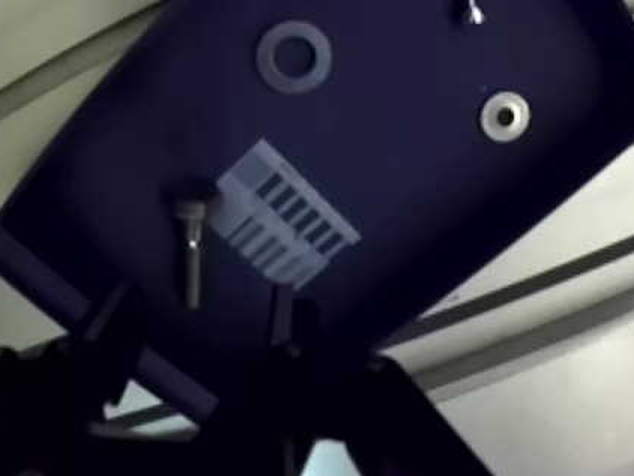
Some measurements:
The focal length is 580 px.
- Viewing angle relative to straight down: 27°
